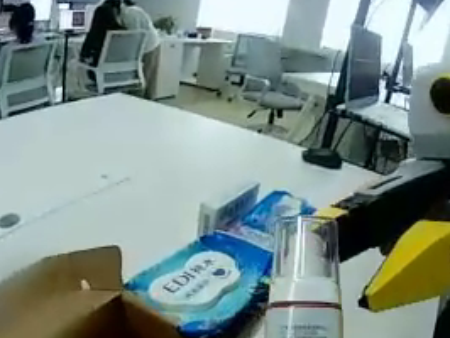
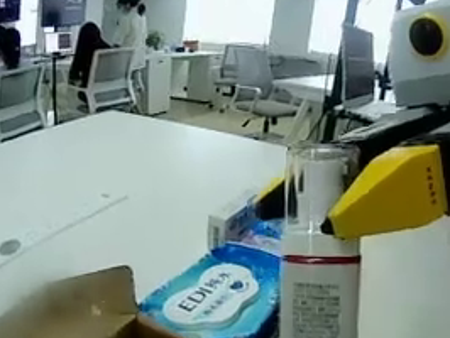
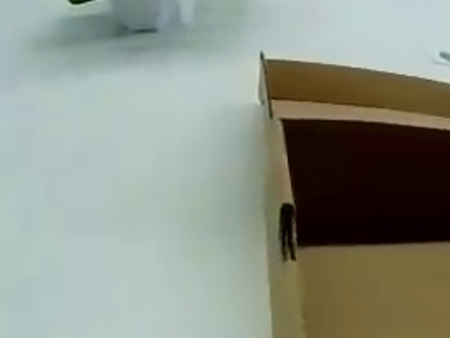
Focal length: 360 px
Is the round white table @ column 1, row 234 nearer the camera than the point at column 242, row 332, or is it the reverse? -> the point at column 242, row 332
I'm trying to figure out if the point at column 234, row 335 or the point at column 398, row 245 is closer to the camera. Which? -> the point at column 234, row 335
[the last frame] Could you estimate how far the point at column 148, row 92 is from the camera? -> 15.3 inches
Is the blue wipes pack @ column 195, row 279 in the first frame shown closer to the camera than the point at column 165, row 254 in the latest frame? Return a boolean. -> false
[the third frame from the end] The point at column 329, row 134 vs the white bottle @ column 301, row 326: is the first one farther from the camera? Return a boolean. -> true
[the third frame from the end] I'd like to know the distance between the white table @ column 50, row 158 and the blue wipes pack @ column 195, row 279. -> 20.6 inches
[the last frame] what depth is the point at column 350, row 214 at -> 9.0 inches
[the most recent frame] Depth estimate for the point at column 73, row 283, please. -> 8.9 inches
